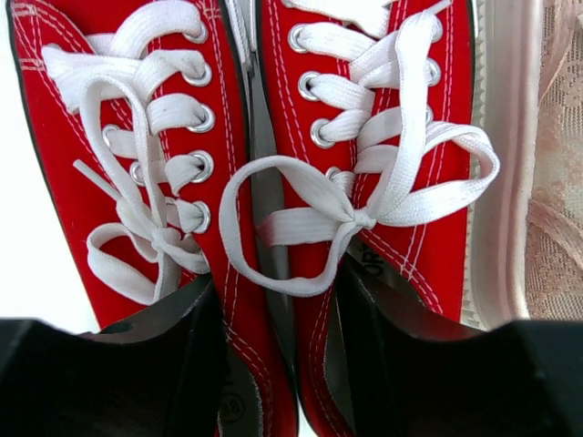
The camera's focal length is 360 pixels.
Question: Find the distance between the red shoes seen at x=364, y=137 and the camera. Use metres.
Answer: Approximately 0.115 m.

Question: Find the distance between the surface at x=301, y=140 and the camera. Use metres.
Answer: Approximately 0.113 m.

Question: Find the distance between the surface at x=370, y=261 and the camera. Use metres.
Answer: Approximately 0.116 m.

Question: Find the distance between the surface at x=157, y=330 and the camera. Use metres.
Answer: Approximately 0.074 m.

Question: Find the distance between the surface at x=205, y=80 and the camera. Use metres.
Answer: Approximately 0.111 m.

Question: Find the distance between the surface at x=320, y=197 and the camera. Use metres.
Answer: Approximately 0.104 m.

